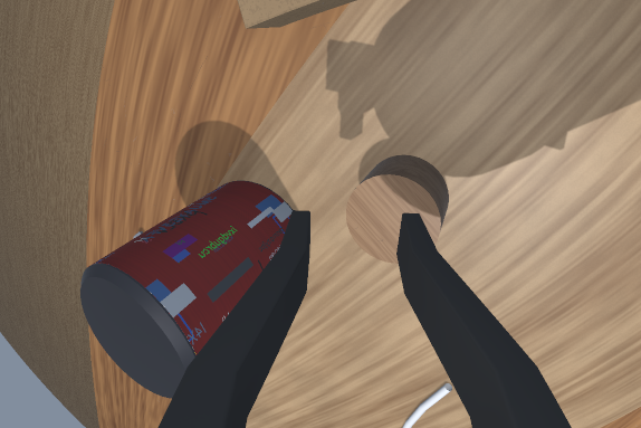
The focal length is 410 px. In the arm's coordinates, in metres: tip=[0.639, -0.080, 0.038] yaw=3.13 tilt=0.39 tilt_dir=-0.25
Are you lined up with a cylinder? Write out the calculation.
Cylinder: at (394, 198)
Where the gripper would land: (384, 193)
Offset right in the image ≈ 0.005 m
Offset up in the image ≈ -0.001 m
Image right, in the arm's axes = (cos(yaw), sin(yaw)) = (cos(3.13), sin(3.13)) = (-1.000, 0.012)
Image up, in the arm's axes = (-sin(yaw), cos(yaw)) = (-0.012, -1.000)
Move = offset right × image right + offset up × image up = 0.005 × (-1.000, 0.012) + (-0.001) × (-0.012, -1.000) = (-0.005, 0.001) m
Goal = tip + move = (0.639, -0.080) + (-0.005, 0.001) = (0.634, -0.079) m
Length of the move = √((-0.005)² + 0.001²) = 0.005 m
Lined up (within 0.02 m)? 0.005 < 0.02, so yes
